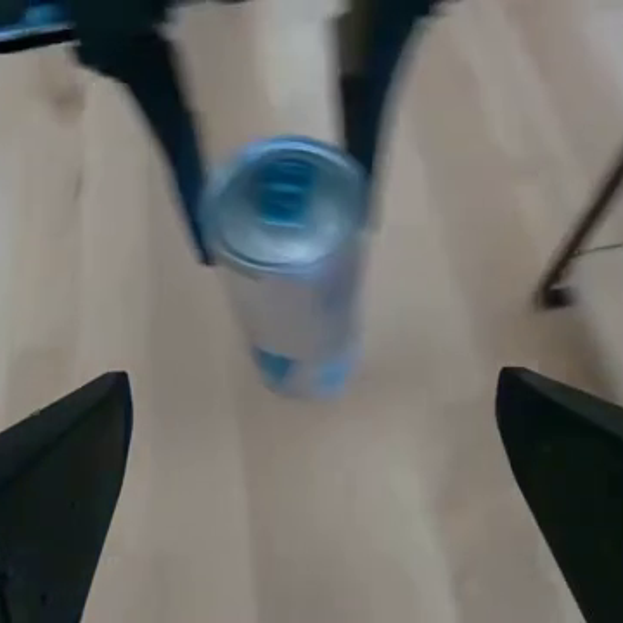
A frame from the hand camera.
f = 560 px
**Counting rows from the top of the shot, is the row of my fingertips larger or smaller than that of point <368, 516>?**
Smaller.

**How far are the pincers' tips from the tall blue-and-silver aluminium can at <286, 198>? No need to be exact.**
9 cm.

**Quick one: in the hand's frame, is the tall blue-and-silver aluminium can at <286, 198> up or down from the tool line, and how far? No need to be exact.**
3 cm up.

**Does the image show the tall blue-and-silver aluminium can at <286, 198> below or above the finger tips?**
Above.

